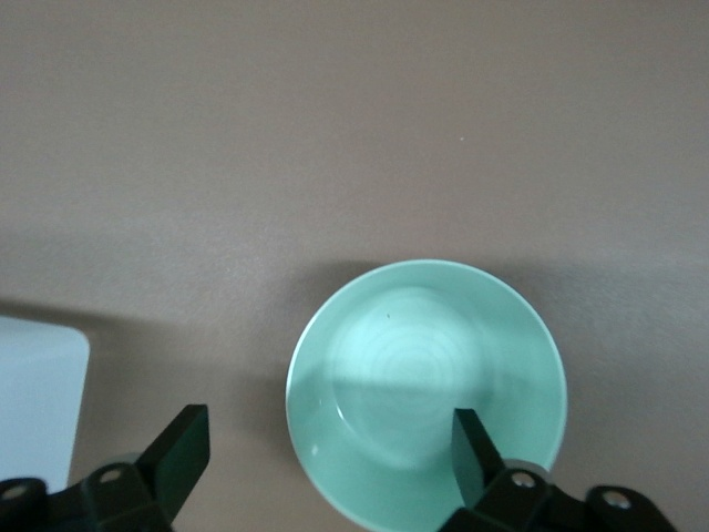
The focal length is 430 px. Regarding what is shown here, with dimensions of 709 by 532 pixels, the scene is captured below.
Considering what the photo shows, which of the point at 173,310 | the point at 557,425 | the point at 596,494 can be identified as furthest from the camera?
the point at 173,310

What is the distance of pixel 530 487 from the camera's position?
0.102m

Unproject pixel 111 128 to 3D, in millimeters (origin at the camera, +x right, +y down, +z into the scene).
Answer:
(-135, -78, 234)

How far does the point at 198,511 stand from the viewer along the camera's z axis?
228 mm

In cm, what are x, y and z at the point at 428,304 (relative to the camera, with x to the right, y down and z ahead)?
(3.7, 1.8, 22.8)

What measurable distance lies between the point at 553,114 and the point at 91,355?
11.14 inches

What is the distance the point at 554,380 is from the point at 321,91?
188 mm

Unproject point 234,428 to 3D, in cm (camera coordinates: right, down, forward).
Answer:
(-6.6, 8.4, 22.9)

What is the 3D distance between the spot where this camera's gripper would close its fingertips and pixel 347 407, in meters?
0.063

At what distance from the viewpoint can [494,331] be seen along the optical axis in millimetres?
221

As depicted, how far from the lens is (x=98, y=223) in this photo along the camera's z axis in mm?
232

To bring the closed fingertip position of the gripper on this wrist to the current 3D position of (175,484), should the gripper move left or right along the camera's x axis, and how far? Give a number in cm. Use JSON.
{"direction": "left", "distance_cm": 4.3}

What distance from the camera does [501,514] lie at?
0.090 meters

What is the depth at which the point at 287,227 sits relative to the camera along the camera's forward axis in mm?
232

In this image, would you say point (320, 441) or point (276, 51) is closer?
point (320, 441)

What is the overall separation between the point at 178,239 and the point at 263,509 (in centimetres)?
15.2

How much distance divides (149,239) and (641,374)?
27.6cm

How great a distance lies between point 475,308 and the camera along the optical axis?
0.222m

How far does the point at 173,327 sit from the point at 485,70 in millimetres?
220

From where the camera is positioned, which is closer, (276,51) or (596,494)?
(596,494)

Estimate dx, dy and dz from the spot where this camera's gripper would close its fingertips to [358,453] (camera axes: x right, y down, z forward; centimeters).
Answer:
(1.1, 3.2, 5.7)

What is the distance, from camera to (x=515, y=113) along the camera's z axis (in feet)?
0.767

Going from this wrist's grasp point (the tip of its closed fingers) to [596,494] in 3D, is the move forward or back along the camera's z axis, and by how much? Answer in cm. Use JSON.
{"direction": "back", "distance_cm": 6.5}

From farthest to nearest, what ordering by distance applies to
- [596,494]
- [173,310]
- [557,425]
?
[173,310] > [557,425] > [596,494]

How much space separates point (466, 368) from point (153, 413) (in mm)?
170

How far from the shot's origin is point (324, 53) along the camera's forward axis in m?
0.235

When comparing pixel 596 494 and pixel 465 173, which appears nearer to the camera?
pixel 596 494
